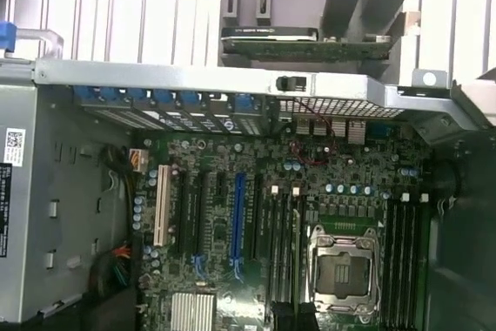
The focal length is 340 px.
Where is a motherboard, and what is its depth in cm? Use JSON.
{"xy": [252, 223], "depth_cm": 36.5}
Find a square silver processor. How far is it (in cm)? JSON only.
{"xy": [343, 260], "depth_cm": 36.6}
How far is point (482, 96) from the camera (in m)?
0.22
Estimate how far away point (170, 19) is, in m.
0.40
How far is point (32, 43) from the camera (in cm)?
26.1
